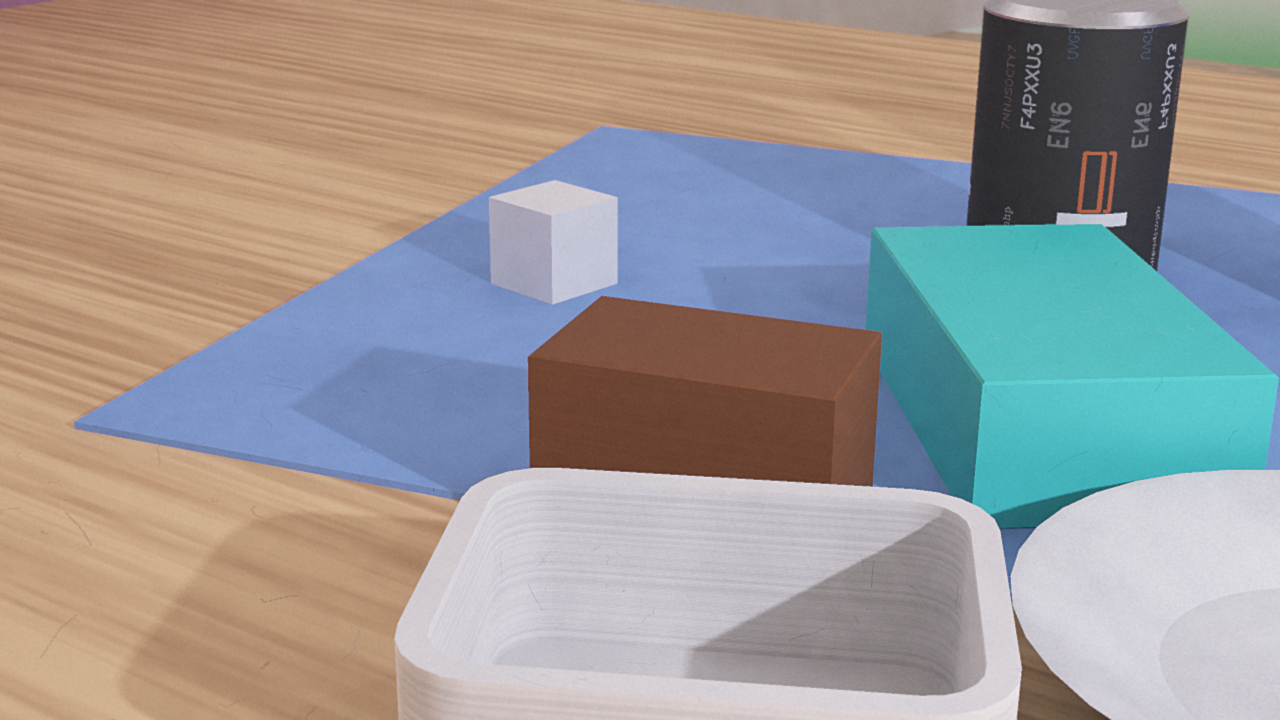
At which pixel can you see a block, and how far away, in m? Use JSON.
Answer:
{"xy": [553, 241], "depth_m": 0.634}

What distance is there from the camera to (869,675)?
15.72 inches

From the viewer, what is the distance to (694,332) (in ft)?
1.526

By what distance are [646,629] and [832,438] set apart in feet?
0.219

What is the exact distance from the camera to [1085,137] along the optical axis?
2.024 feet

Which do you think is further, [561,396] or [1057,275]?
[1057,275]

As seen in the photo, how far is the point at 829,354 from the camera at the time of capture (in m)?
0.450

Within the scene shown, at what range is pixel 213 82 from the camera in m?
1.014

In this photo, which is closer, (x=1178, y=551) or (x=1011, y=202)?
(x=1178, y=551)

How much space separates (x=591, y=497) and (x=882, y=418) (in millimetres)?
170

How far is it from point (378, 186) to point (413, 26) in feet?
1.366

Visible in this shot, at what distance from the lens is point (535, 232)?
638 mm

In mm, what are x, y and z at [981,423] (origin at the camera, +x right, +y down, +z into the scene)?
(91, 17, 458)

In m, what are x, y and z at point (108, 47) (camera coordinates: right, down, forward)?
(-0.345, -0.203, 1.112)

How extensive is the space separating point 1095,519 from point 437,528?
0.177 metres

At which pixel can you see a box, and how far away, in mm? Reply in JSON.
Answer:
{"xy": [1056, 366], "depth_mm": 465}

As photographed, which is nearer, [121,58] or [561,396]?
[561,396]

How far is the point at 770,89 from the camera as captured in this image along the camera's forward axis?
1.008 m

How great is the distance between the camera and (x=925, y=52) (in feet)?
3.662
